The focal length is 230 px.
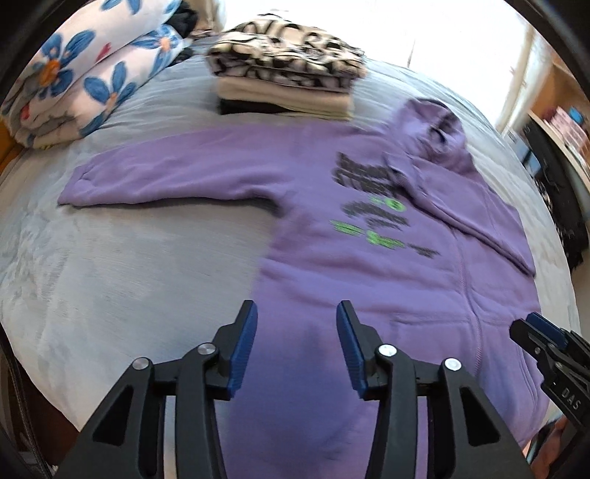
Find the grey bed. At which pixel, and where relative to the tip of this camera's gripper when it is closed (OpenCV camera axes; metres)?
[111,276], offset (-0.193, -0.007, 0.052)

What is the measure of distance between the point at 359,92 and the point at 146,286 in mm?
627

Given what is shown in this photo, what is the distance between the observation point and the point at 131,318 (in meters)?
0.166

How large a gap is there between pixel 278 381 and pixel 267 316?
5.3 cm

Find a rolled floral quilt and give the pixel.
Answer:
(85, 74)

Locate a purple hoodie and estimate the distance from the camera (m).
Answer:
(332, 265), 0.214 m

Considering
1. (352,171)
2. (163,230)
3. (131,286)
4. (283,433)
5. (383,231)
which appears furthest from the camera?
(352,171)

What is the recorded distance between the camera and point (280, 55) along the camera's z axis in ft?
0.923

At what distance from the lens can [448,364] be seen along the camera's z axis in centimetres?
6.0

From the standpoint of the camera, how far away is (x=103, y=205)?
224mm

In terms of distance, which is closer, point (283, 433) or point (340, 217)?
point (283, 433)

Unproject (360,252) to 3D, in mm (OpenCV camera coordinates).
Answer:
(69, 2, 226)

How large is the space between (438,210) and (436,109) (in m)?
0.357

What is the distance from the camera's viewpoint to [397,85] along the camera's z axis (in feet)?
1.848

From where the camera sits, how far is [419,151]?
0.346 metres

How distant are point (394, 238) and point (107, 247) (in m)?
0.337

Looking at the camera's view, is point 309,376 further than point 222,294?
No

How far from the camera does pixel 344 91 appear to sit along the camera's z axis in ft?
1.107

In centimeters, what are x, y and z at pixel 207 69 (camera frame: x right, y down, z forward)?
(-26.5, -55.7, 49.3)

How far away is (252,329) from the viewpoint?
0.104m
